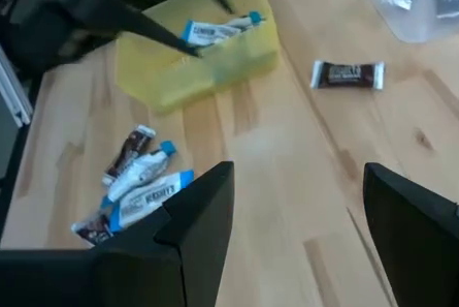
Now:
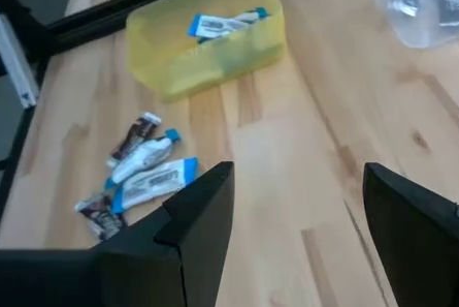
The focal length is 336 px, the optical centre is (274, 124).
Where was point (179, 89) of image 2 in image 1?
[172, 100]
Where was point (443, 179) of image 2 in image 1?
[448, 180]
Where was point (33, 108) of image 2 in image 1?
[27, 126]
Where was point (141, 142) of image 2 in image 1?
[136, 156]
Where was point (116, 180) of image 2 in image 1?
[112, 198]
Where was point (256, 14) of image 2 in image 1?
[248, 19]
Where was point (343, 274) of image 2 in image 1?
[350, 286]
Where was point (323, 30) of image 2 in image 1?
[316, 29]
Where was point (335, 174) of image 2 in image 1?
[336, 180]
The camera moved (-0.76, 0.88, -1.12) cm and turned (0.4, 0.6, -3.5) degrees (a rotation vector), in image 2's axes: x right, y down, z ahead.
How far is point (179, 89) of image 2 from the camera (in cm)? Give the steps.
Match in image 1: (172, 100)
Lens distortion: small
With the camera's turn undone = (172, 100) rotated by (-0.4, -0.6, 3.5) degrees = (170, 96)
Parallax in x = 170 - 179 = -9 px, too small to triangulate
Depth by eye ≈ 40.1 cm
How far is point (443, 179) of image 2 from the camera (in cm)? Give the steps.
Match in image 1: (448, 180)
Lens distortion: small
With the camera's turn undone = (448, 180) rotated by (-0.4, -0.6, 3.5) degrees = (440, 192)
Parallax in y = 192 - 179 = 13 px
Pixels from centre = 192 - 124 = 68 px
Depth = (focal length · move down - pixels from centre · move ahead) / parallax = (336 · 0.88 - 68 · (-1.12)) / 13 = (295.68 - (-76.16)) / 13 = 371.84 / 13 = 28.6 cm
